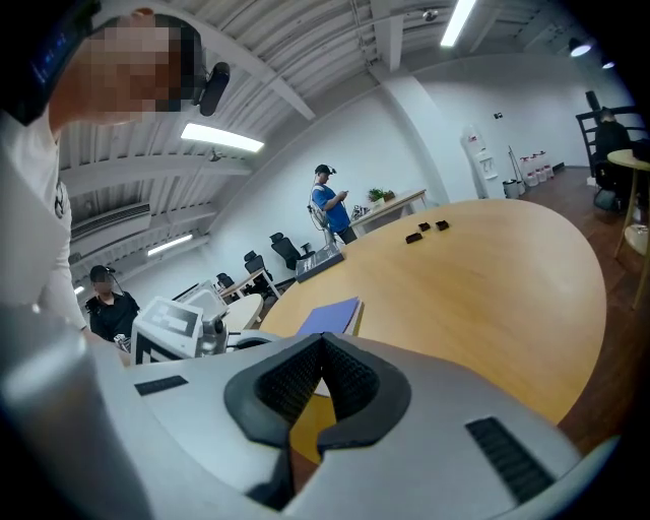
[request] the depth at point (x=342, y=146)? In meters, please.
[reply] ~2.321m.
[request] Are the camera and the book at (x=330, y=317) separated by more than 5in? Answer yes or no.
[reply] Yes.
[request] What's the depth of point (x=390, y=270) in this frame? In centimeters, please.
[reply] ~39.7cm.
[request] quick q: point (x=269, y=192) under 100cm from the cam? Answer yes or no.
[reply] No.
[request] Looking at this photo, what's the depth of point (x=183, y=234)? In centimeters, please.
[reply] ~384.1cm.
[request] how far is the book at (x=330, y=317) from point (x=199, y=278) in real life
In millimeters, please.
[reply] ~5462mm.
